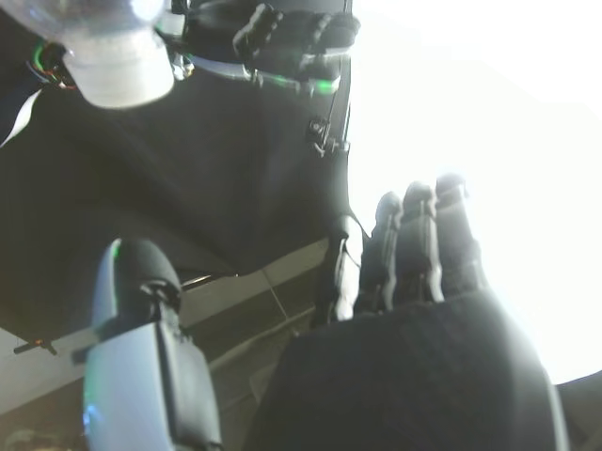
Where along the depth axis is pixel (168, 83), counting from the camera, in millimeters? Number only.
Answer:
120
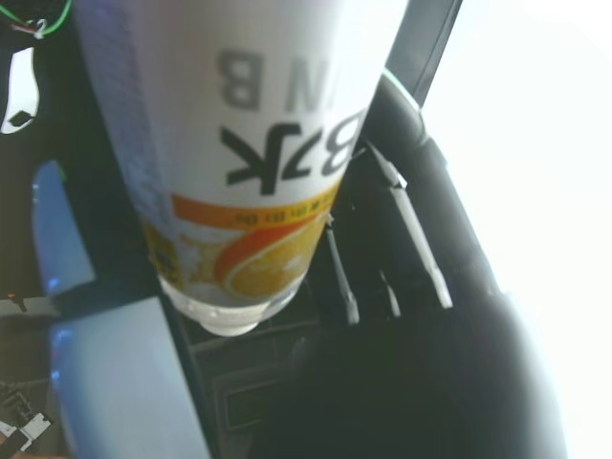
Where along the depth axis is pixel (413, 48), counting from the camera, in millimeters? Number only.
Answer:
432
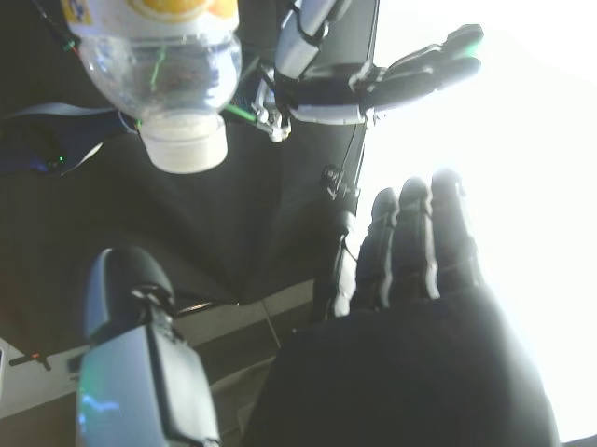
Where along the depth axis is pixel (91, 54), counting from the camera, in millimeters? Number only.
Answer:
95
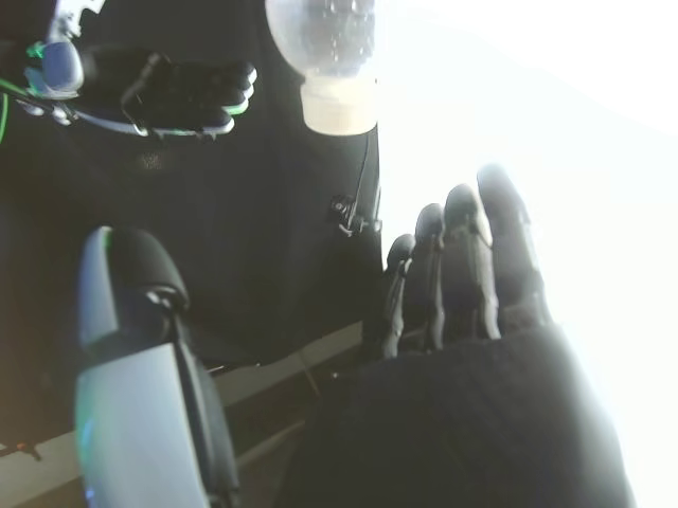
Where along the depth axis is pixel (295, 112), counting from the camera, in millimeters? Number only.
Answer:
530
